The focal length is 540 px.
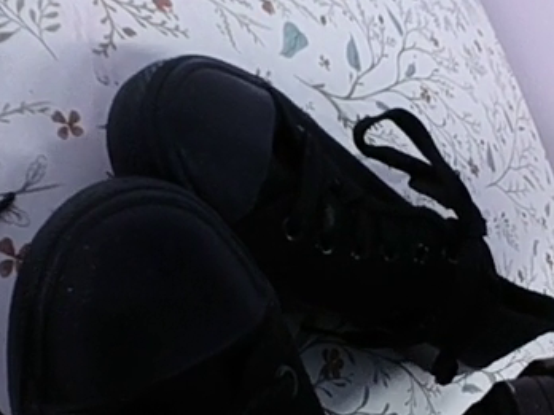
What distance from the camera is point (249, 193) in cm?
18.3

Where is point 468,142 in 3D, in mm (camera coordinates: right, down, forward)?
(163, -57, 442)

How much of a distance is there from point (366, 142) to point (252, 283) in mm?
184

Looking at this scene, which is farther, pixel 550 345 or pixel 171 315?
pixel 550 345

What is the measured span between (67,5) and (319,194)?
5.07 inches

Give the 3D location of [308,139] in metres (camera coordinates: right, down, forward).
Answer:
(0.012, -0.026, 0.203)

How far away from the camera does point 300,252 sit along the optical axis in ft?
0.637

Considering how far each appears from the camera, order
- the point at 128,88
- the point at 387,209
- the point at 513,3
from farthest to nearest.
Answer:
the point at 513,3 > the point at 387,209 > the point at 128,88

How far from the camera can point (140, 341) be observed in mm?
132

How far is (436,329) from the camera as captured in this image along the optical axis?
23.2cm

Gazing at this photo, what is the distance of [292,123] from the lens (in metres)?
0.201

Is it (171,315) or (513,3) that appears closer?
(171,315)

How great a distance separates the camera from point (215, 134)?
177 mm

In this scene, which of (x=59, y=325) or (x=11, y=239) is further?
(x=11, y=239)

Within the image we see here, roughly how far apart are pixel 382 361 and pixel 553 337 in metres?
0.280

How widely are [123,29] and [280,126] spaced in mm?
86

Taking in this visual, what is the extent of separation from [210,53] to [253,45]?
0.033 metres

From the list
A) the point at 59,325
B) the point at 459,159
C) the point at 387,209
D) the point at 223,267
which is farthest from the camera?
the point at 459,159

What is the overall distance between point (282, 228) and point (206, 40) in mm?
115

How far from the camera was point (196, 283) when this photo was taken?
0.474 feet

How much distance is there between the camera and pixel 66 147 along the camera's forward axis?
7.26 inches

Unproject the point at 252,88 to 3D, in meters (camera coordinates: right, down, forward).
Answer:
(-0.009, -0.043, 0.194)

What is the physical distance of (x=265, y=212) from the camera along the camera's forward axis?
0.186 meters
